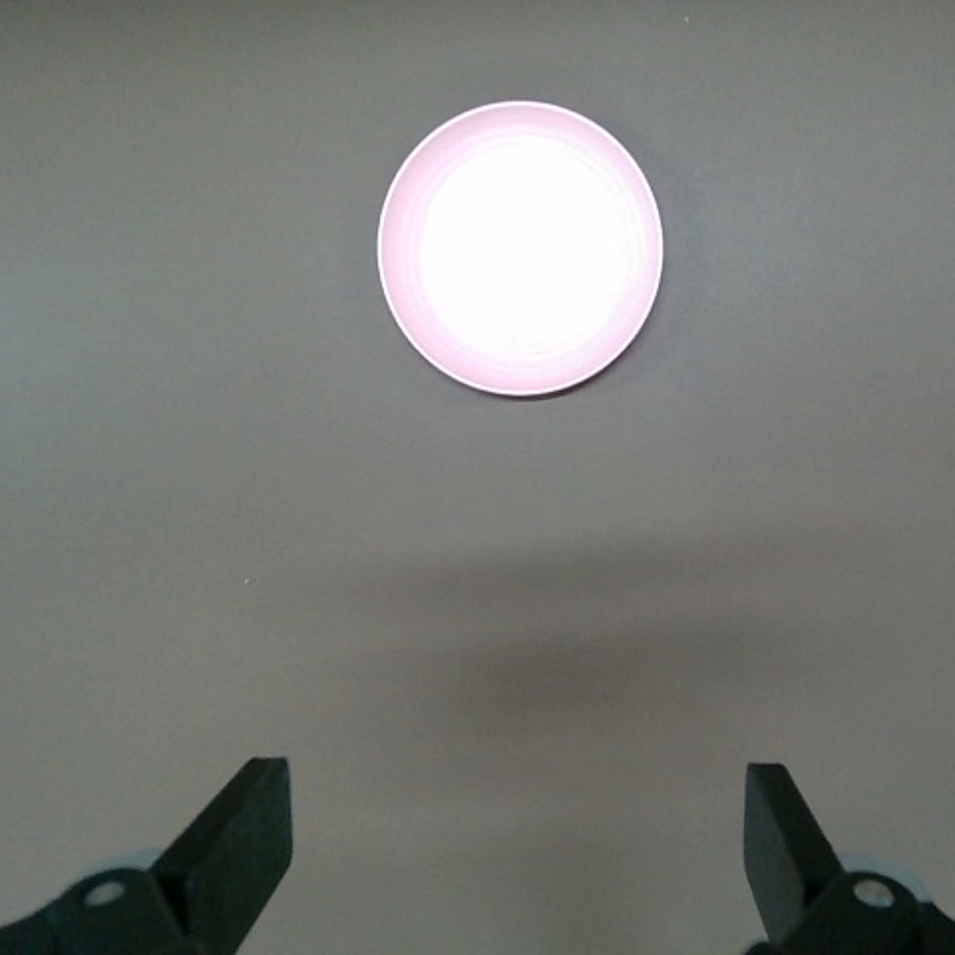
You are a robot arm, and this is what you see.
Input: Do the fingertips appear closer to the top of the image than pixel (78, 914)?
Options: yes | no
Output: yes
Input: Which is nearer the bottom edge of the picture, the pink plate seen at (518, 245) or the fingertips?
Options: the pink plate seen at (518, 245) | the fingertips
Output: the fingertips
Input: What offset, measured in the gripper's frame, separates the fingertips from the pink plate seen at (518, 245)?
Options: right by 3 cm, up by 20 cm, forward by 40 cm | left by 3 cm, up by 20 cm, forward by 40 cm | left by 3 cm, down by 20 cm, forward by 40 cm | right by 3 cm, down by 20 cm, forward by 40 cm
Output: left by 3 cm, up by 20 cm, forward by 40 cm
